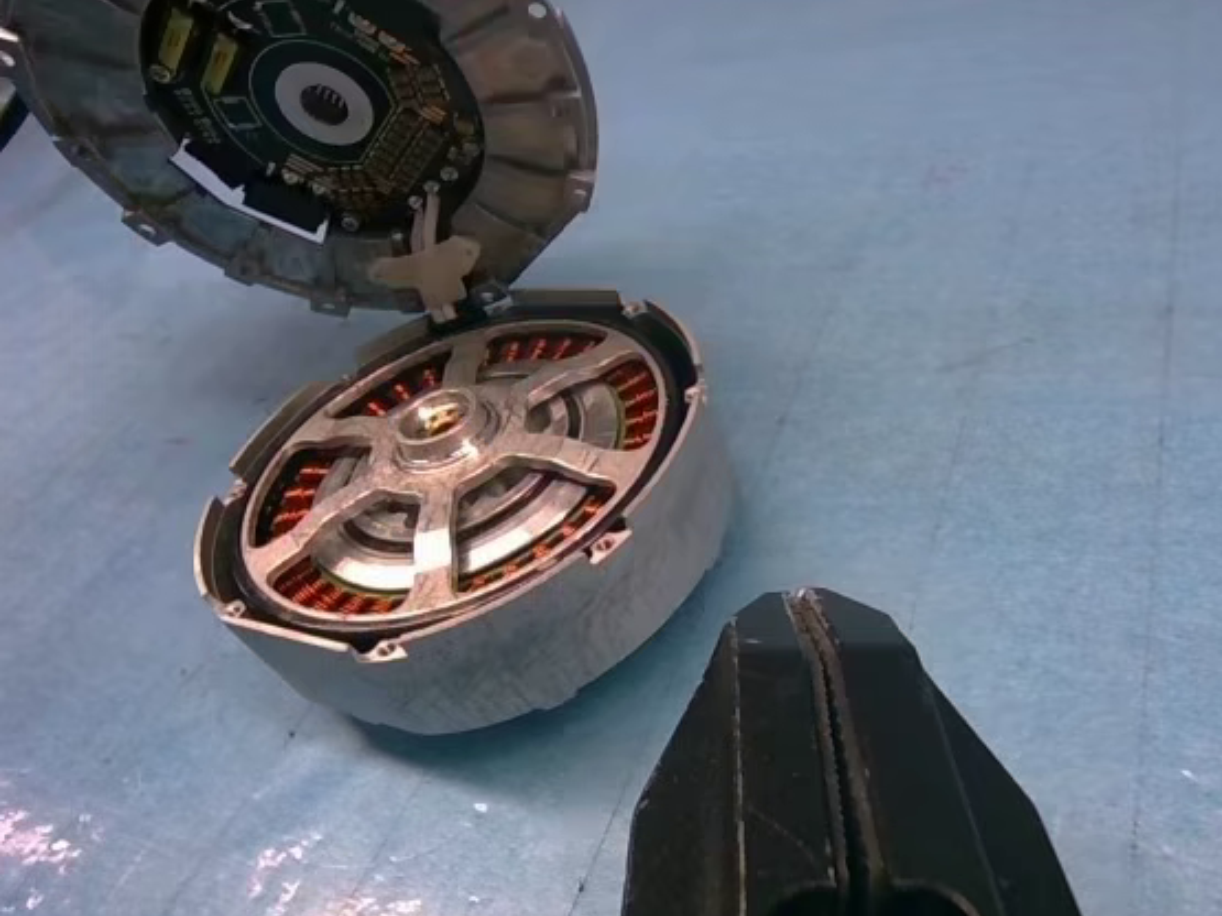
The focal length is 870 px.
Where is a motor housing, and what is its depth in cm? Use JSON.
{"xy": [584, 622], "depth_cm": 13.5}
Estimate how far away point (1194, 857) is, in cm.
11.4
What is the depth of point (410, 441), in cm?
16.1
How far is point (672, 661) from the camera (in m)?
0.15
